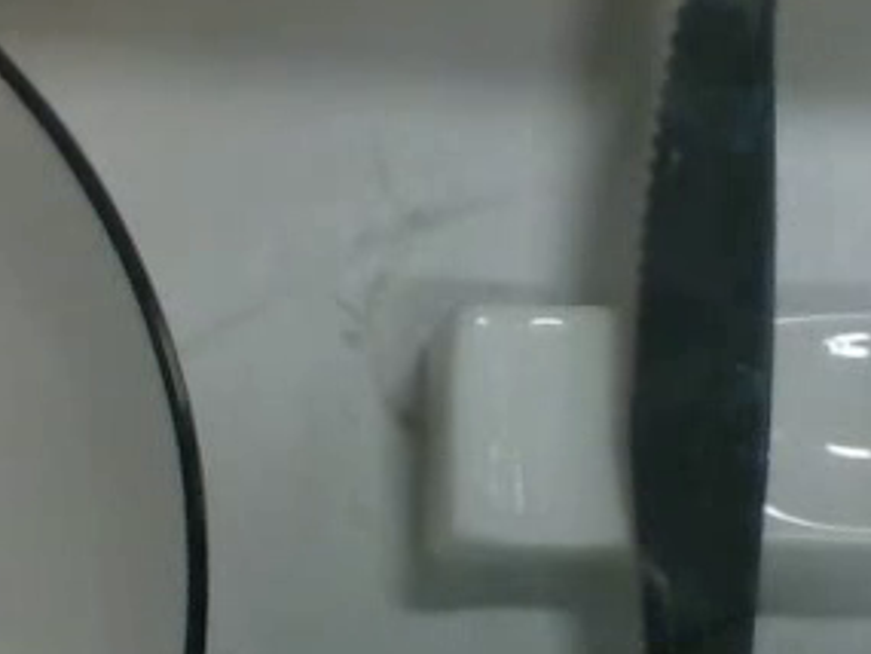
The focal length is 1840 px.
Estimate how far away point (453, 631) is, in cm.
23.2
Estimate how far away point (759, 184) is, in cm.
22.6
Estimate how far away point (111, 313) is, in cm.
21.9
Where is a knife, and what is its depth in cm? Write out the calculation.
Location: (704, 563)
Opposite edges: (633, 532), (761, 538)
Span in the image = sqrt((761 - 633)**2 + (538 - 532)**2) = 128 px
True span ~ 1.5 cm
Distance = focal length * true span / span in the image = 1840 * 1.5 / 128 = 21.6 cm
